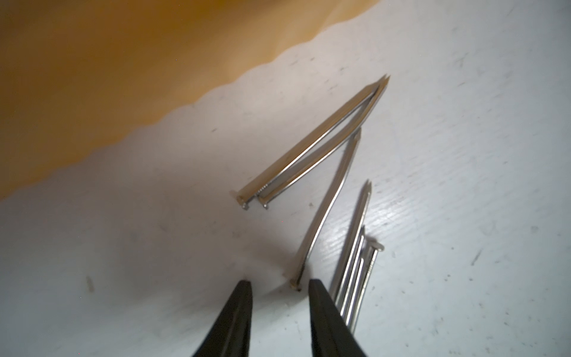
What move in the plane normal to the approach direction makes the tool tip face the bent nail at [327, 210] head-on, in cm? -> Along its own axes, the gripper should go toward the bent nail at [327, 210] by 2.1 cm right and 3.2 cm up.
Please say distance from gripper finger tip until the storage box at [92, 78]. Use cm. -> Right now, the storage box at [92, 78] is 11.2 cm from the gripper tips.
What advance is still needed to bring the fingertips level with the bent nail at [327, 210], in cm? -> Looking down the gripper's axis, the fingertips are behind the bent nail at [327, 210] by 1.4 cm.
